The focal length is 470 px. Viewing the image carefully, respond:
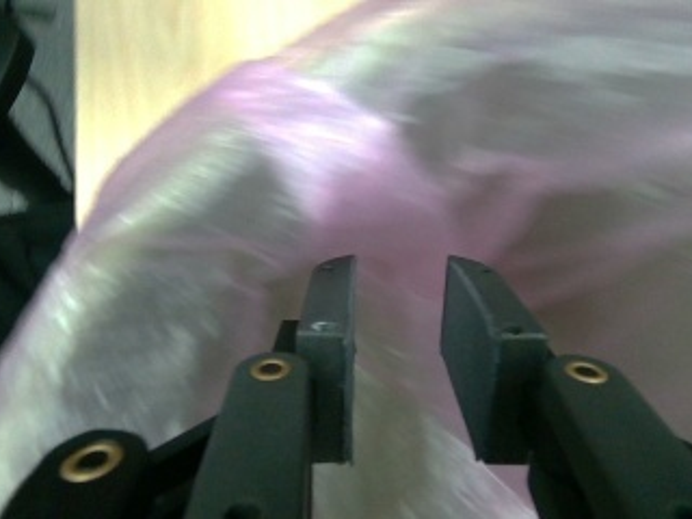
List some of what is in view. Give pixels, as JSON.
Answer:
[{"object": "pink bag", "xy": [437, 163]}]

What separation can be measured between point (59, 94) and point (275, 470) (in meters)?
1.295

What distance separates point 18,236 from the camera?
444 mm

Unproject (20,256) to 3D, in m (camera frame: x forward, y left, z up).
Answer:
(0.404, 0.279, 0.003)

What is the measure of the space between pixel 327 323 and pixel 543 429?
0.117 ft

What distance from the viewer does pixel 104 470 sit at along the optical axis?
0.175ft

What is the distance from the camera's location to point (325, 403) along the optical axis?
0.249 feet

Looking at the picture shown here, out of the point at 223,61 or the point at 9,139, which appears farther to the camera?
the point at 9,139

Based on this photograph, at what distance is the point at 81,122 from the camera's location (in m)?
0.314

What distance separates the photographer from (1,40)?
0.332 meters

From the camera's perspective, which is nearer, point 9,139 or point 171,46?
point 171,46

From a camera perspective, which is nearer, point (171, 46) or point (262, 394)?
point (262, 394)

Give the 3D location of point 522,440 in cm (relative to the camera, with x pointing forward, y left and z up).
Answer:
(7.5, -2.8, -2.9)

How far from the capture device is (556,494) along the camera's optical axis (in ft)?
0.202

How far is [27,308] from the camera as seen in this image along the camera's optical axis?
36.9 centimetres

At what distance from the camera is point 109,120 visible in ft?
1.028

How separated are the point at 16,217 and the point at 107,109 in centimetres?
26.5
